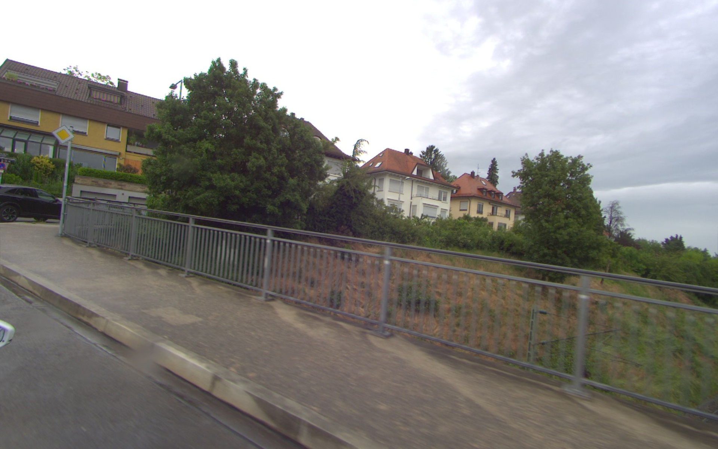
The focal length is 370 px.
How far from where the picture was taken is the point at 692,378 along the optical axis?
3195cm

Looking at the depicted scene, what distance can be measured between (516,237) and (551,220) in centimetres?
498

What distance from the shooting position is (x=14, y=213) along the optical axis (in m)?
15.6

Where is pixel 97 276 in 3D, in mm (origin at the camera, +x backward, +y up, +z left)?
(-6663, -722, 4754)

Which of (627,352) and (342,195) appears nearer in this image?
(342,195)

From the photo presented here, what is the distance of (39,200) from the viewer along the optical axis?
16555 mm

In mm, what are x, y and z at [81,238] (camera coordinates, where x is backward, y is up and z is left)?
(-10236, -104, 7747)

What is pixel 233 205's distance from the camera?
16.6 m

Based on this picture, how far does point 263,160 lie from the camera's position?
55.0ft

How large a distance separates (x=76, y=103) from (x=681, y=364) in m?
60.1

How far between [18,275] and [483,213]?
70.8 metres

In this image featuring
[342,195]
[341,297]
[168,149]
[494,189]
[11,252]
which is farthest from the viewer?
[494,189]

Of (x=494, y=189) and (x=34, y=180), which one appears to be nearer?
(x=34, y=180)

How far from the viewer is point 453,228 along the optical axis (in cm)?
3432

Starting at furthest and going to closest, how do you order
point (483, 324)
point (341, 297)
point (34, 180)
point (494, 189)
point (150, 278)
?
1. point (494, 189)
2. point (34, 180)
3. point (483, 324)
4. point (341, 297)
5. point (150, 278)

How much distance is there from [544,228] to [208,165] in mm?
28463

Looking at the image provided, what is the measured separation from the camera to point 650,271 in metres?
59.8

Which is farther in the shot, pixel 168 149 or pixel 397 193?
pixel 397 193

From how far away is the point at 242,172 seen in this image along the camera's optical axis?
63.4 feet

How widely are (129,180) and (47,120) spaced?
9.57 meters

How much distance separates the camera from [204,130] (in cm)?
1627

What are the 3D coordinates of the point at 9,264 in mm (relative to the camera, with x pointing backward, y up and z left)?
(-6717, -528, 6400)

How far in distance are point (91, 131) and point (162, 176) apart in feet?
81.0
